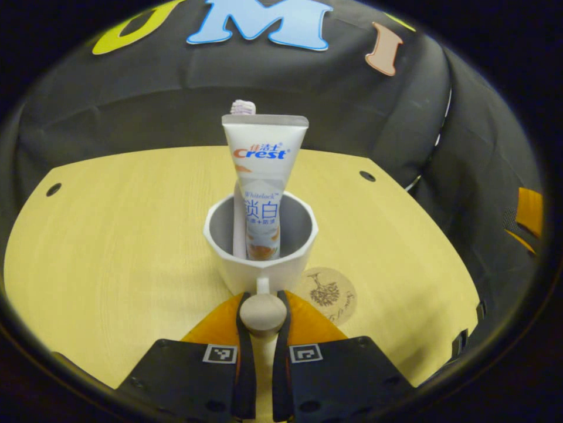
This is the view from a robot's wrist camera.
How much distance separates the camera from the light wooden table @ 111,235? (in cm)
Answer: 19.6 centimetres.
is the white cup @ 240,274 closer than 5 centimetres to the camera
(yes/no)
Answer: No.
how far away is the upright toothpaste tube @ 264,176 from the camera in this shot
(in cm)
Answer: 10.3 centimetres.
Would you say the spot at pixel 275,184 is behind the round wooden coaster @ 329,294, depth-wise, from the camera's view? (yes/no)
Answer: No.
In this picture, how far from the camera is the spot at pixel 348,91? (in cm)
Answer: 45.5 centimetres.
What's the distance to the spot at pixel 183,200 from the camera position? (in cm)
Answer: 29.5 centimetres.
